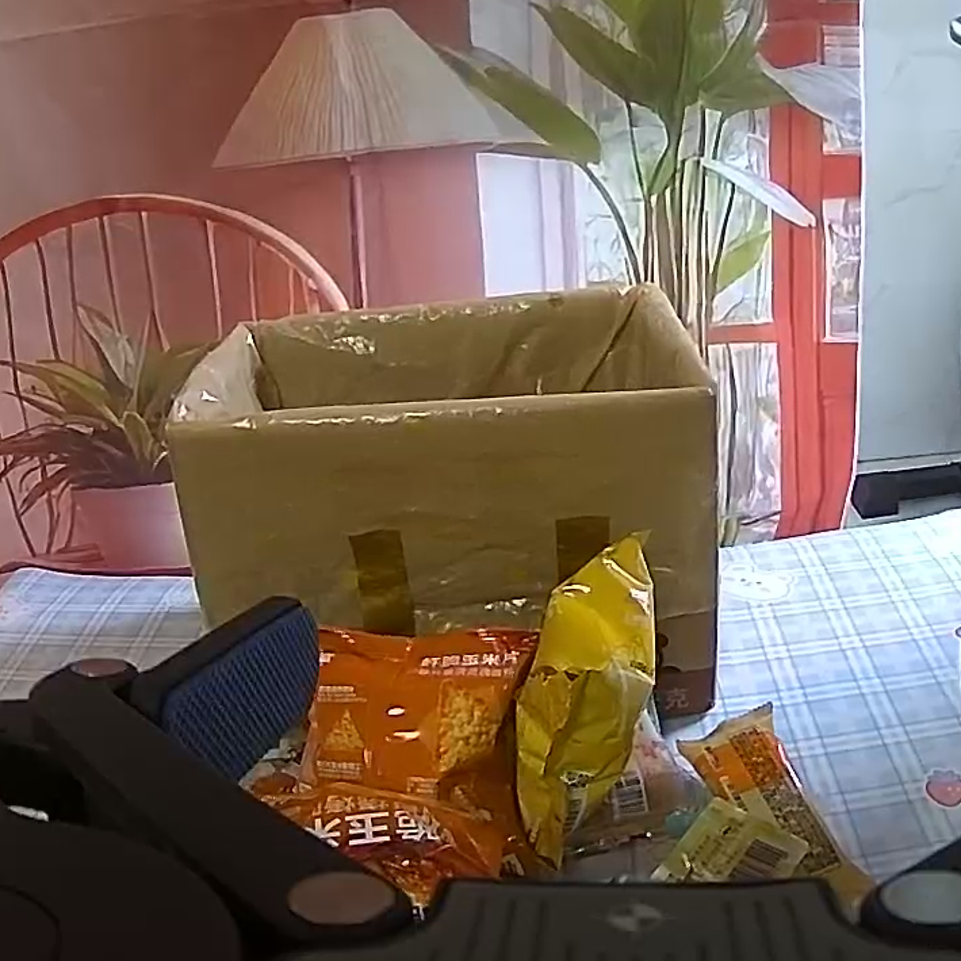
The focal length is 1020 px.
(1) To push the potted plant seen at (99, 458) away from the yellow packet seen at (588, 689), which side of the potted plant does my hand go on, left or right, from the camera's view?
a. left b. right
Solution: b
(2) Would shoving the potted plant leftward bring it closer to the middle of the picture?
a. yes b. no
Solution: b
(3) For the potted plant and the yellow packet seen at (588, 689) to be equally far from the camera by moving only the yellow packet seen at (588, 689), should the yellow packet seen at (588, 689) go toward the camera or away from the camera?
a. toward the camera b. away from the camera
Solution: b
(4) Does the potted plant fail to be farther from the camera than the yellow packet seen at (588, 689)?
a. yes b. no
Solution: b
